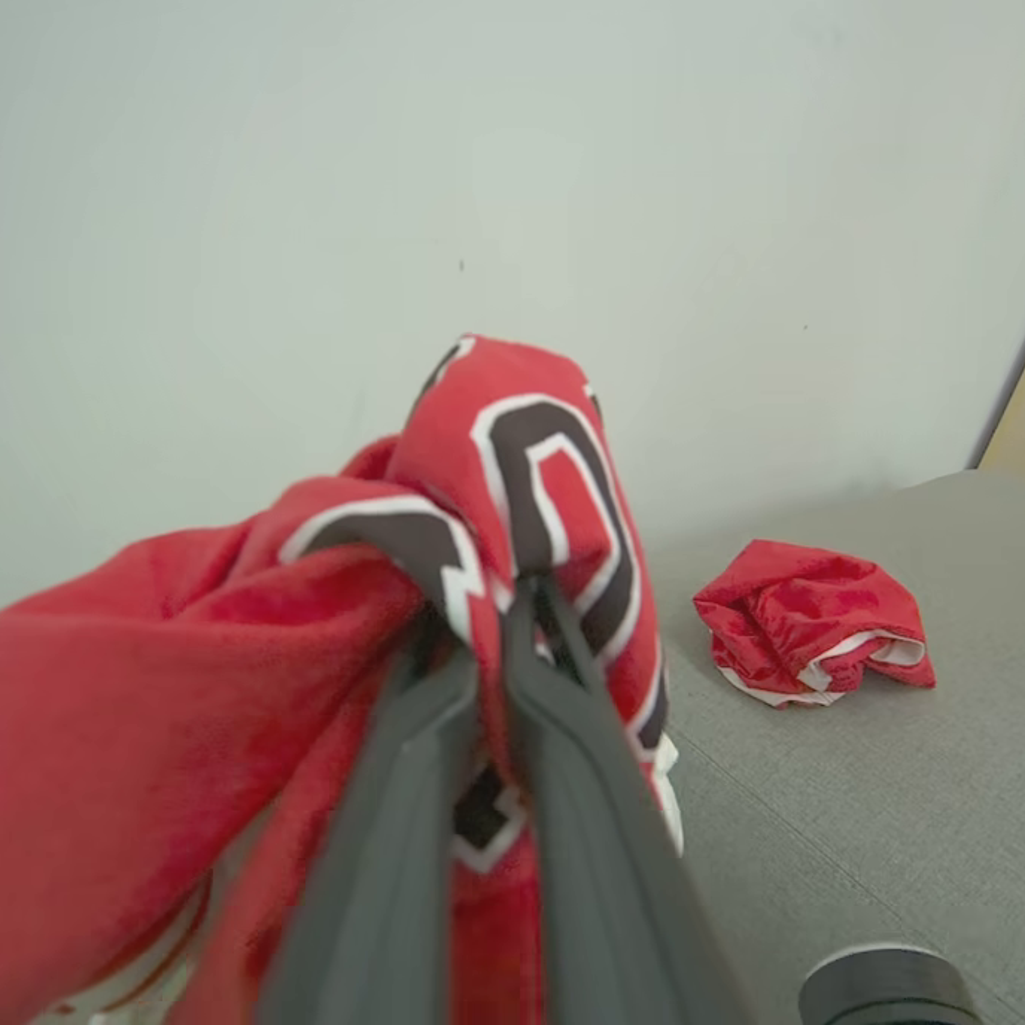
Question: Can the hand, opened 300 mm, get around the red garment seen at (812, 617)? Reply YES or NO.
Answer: YES

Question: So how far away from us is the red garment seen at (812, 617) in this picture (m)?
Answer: about 0.529 m

